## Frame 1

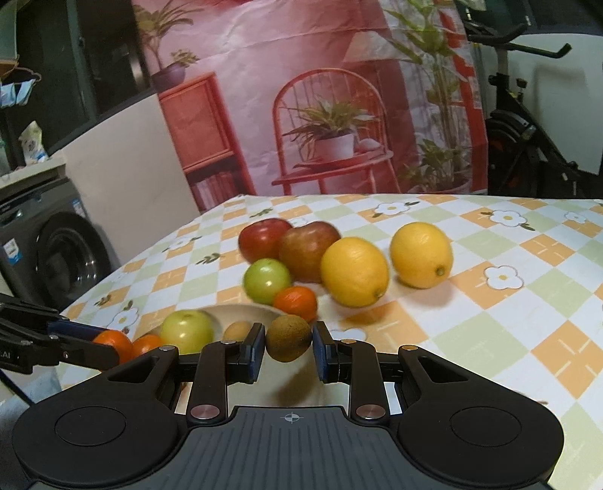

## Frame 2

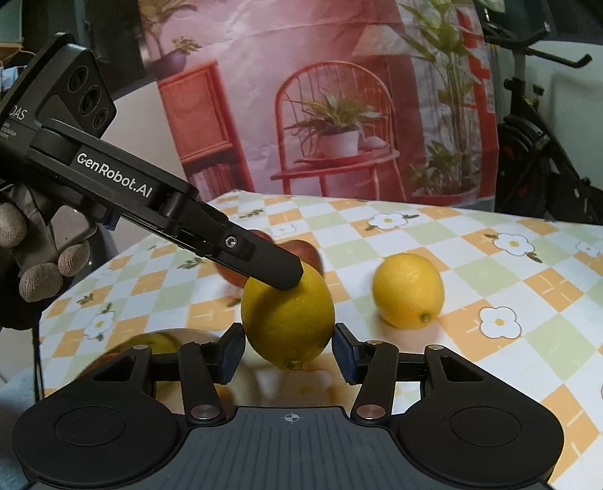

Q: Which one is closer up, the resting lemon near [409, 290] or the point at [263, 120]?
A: resting lemon near [409, 290]
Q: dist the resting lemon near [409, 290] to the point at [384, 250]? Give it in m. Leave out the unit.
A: 0.144
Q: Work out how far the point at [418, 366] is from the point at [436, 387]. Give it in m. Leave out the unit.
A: 0.024
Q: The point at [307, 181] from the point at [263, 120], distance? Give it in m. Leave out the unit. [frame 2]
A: 0.256
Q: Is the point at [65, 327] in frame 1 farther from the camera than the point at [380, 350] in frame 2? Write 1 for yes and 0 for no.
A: 1
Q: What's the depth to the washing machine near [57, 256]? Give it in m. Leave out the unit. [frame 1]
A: 1.002
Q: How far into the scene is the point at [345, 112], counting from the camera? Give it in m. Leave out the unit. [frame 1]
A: 0.864
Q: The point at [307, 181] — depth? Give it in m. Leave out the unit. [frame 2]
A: 0.935
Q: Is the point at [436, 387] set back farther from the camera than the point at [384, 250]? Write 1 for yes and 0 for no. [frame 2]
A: 0
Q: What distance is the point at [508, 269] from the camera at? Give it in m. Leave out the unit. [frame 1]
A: 0.212
